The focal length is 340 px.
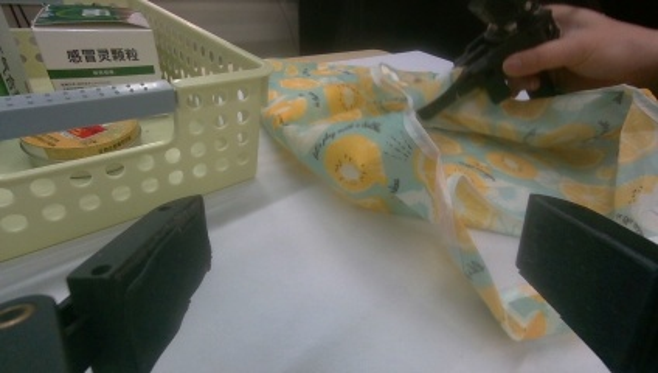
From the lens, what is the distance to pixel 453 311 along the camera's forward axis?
179mm

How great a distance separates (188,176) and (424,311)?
159 millimetres

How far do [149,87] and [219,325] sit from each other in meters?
0.116

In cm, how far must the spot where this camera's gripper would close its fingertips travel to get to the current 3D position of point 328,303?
8.1

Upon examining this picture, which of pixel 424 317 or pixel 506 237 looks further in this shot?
pixel 506 237

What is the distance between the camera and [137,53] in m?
0.271

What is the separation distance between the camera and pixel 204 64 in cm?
27.1

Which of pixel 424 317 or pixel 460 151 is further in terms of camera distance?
pixel 460 151

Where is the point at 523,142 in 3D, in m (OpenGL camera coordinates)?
(0.191, 0.044, -0.329)

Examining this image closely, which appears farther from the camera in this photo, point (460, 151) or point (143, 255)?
point (460, 151)

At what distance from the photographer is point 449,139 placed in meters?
0.338

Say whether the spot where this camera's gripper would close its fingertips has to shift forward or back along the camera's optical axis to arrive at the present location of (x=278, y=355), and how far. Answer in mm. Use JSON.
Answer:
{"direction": "forward", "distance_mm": 36}

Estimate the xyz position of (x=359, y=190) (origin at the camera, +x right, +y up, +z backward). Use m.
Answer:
(0.020, -0.002, -0.223)

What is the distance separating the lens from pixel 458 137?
1.123ft

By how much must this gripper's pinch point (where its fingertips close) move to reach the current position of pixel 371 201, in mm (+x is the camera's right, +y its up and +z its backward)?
(19, -2, -115)

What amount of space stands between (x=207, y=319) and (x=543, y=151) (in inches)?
13.00

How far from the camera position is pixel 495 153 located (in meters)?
0.323

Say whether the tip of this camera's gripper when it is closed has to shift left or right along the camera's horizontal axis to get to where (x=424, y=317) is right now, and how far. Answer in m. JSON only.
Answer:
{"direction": "right", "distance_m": 0.040}

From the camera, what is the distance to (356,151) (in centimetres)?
21.5

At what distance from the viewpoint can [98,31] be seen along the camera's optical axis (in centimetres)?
25.1

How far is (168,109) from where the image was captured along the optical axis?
168mm

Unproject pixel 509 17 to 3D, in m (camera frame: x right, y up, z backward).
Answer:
(0.157, 0.146, -0.290)

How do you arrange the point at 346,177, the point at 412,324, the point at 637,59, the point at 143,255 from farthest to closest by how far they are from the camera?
the point at 637,59
the point at 346,177
the point at 412,324
the point at 143,255

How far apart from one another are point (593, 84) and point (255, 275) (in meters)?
0.325

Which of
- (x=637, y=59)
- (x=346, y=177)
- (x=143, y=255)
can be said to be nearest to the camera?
(x=143, y=255)

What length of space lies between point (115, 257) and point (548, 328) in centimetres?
19.8

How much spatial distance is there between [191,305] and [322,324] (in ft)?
0.210
